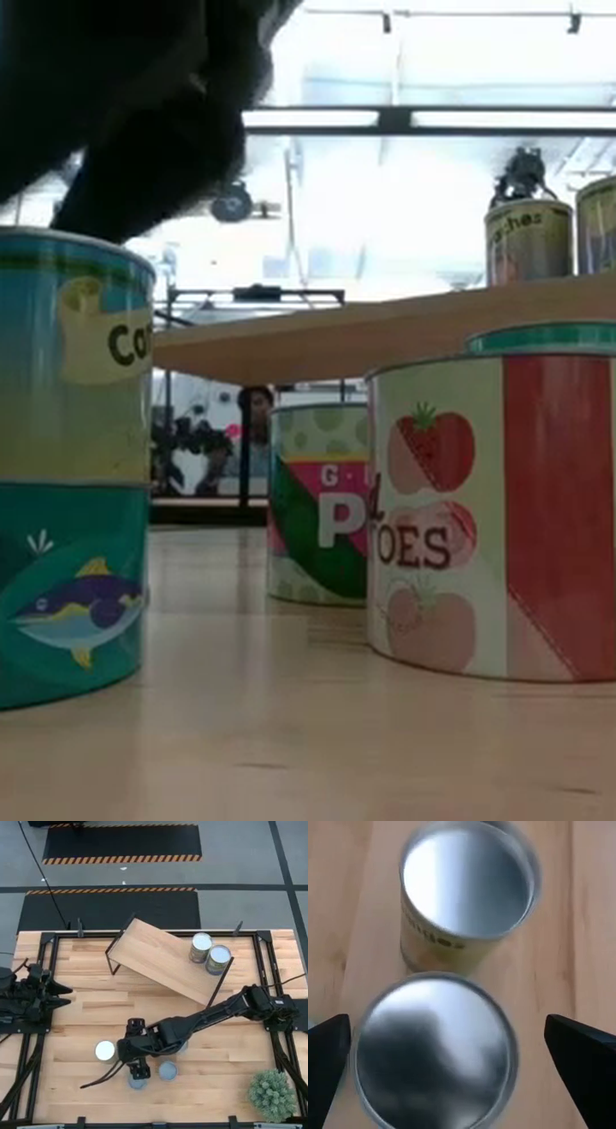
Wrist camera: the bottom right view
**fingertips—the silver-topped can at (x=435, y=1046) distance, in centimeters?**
1.2 cm

